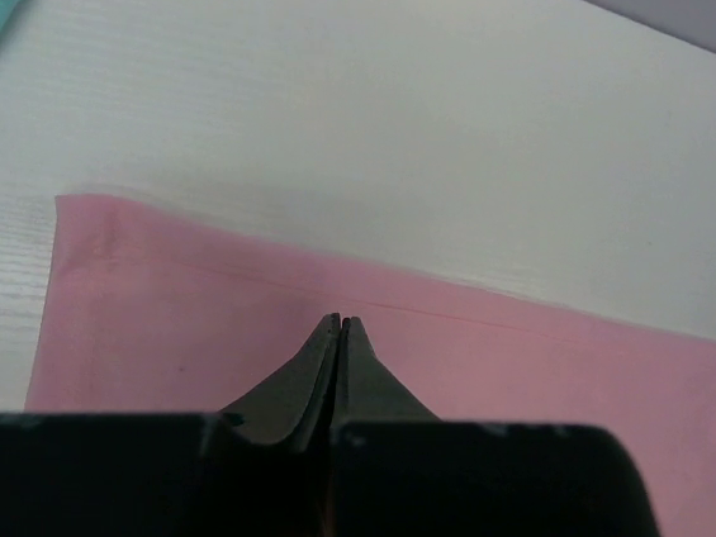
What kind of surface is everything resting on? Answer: A pale, whitish tabletop
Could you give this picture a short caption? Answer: Dark gripper over pink fabric
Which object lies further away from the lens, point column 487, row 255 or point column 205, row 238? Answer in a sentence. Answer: Between point column 487, row 255 and point column 205, row 238, the more distant from the lens is point column 487, row 255.
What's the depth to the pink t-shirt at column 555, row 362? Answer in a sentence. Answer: From the look of it, the pink t-shirt at column 555, row 362 is 23.1 cm from the camera.
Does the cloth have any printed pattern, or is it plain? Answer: It looks plain, with just a faint line running along near its upper edge.
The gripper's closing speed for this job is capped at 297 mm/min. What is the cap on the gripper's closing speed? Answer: 297 mm/min
